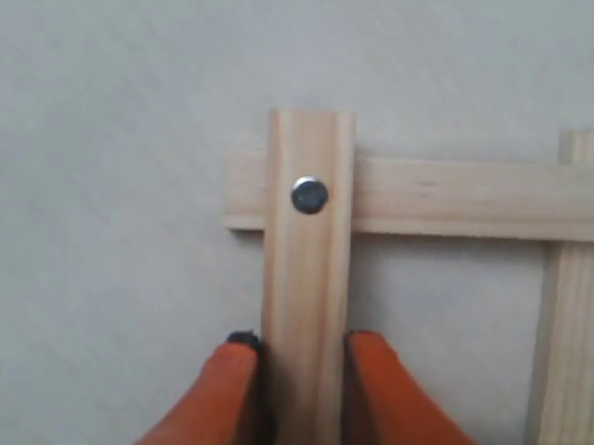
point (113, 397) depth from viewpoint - 135mm.
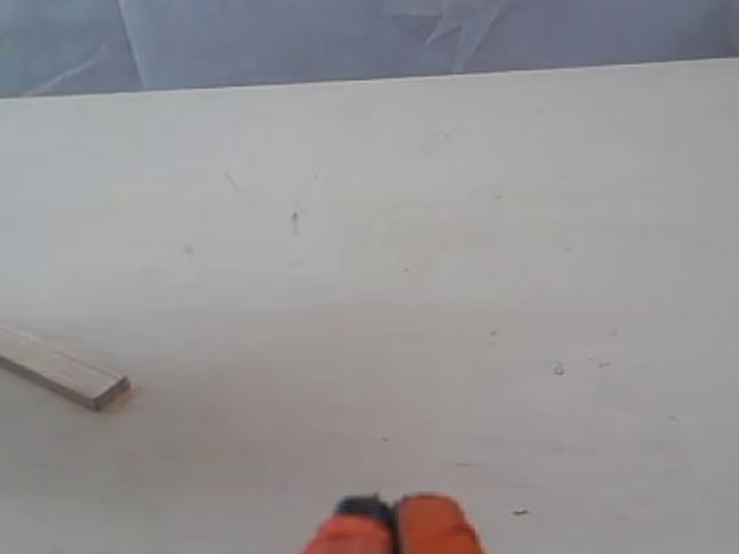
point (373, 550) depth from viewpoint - 99mm.
